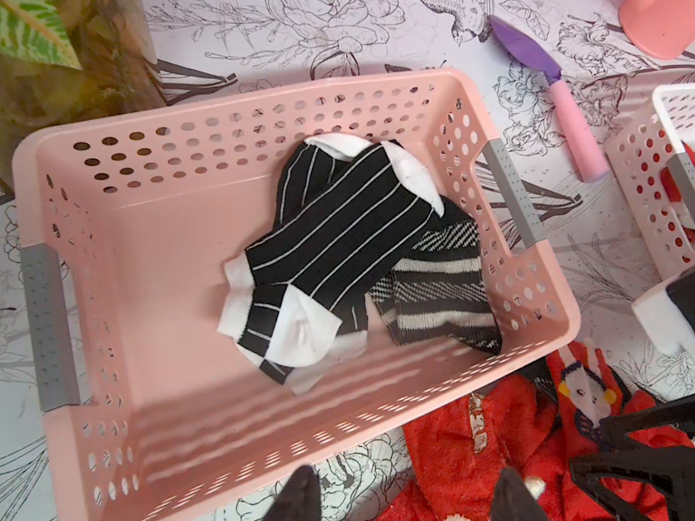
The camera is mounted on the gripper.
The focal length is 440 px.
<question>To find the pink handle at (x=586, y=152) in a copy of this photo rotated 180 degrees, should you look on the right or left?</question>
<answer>Left.</answer>
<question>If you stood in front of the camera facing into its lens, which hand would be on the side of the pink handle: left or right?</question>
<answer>Left.</answer>
